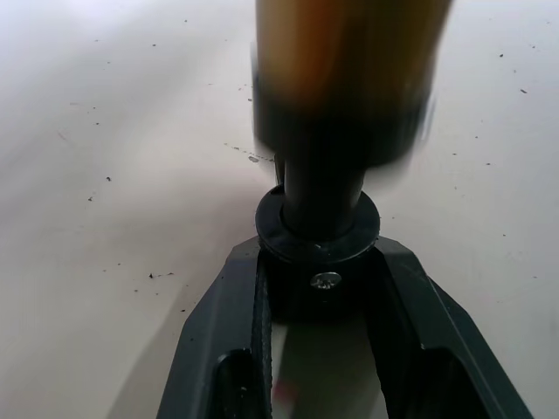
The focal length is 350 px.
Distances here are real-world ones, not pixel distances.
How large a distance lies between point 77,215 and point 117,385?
0.205ft

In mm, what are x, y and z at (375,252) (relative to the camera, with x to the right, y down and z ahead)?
(22, 10, 80)

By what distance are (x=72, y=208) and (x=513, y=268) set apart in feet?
0.49

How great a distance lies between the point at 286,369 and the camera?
3.47 inches

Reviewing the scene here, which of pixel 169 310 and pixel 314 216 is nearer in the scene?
pixel 314 216

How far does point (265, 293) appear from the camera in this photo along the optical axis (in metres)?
0.07

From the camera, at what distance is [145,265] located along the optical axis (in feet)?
0.35

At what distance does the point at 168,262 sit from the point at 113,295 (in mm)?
18

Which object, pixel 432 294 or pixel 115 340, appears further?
pixel 115 340

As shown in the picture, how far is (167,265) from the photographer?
107 millimetres

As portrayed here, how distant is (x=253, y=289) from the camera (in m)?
0.07

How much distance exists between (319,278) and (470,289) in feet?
0.18

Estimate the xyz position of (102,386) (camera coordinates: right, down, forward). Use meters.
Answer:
(-0.046, 0.045, 0.086)

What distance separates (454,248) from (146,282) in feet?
0.32

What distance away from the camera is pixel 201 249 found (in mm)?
111

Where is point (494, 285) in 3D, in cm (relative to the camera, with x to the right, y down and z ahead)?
(6.5, 2.3, 10.3)

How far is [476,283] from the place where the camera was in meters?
0.10

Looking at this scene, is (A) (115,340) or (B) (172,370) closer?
(B) (172,370)

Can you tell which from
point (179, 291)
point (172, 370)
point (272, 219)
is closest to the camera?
point (172, 370)

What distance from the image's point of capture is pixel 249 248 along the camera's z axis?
0.271 feet

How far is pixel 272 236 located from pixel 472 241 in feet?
0.24

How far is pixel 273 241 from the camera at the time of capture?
0.08 meters

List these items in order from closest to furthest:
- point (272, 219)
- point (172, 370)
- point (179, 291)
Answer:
point (172, 370) → point (272, 219) → point (179, 291)
